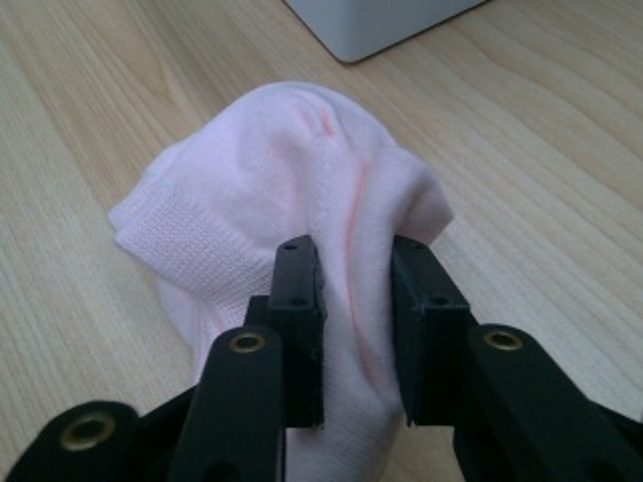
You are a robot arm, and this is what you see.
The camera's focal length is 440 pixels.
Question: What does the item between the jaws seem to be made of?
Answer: Soft knitted fabric

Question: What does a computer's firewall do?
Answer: It monitors network traffic and blocks connections that aren't allowed.

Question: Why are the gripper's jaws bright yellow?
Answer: They aren't; they're black.

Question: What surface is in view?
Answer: It is a light surface with a wood-grain pattern.

Question: Relative to the pink sock @ (292, 191), how far back does the point at (420, 21) sit, in inches?
Answer: about 2.5 inches

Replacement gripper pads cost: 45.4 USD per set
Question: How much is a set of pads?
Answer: A set of replacement gripper pads costs 45.4 USD.

